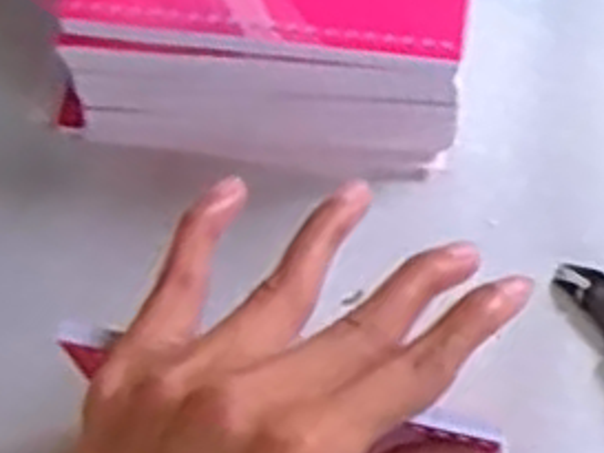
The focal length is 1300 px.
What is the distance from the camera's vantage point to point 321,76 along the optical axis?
44.2 centimetres

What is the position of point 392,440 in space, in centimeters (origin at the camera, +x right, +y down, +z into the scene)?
(2.6, 6.1, 37.0)

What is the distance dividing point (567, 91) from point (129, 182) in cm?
16.6

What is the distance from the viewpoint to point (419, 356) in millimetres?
353

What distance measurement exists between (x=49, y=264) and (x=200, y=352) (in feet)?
0.460

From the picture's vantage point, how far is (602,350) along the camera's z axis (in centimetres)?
44.0

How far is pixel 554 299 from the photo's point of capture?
0.451 meters

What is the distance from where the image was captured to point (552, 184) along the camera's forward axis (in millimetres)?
479

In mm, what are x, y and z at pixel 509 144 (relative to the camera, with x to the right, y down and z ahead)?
(78, -31, 487)

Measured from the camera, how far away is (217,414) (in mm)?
339

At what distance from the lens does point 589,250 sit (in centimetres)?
46.5

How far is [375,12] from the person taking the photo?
1.435 ft

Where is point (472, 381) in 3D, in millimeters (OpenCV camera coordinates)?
(59, 54, 448)

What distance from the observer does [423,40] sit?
43.1cm
